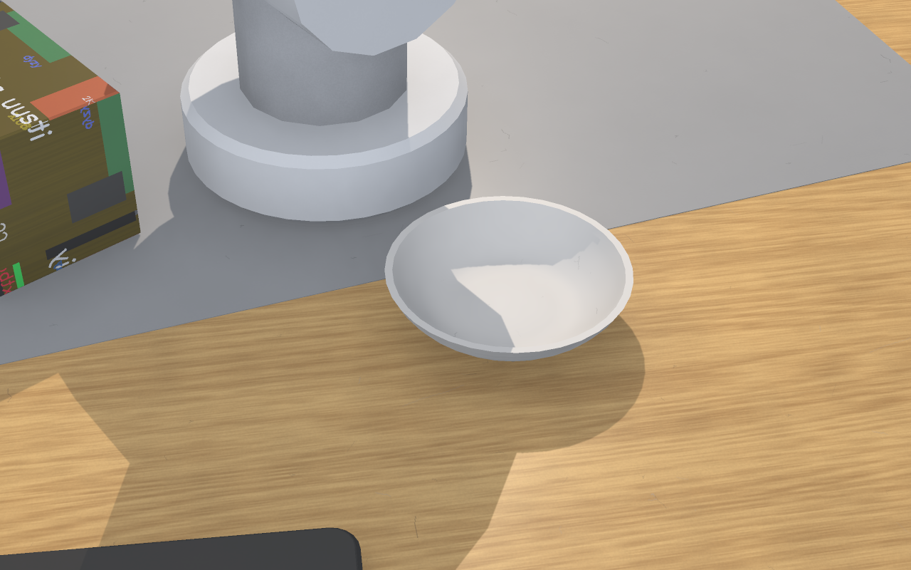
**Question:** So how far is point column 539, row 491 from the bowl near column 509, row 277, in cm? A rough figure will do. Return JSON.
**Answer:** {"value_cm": 11}

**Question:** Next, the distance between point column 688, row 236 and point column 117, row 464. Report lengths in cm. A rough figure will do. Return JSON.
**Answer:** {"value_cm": 26}

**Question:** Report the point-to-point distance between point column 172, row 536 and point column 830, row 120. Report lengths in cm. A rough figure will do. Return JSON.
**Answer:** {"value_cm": 38}

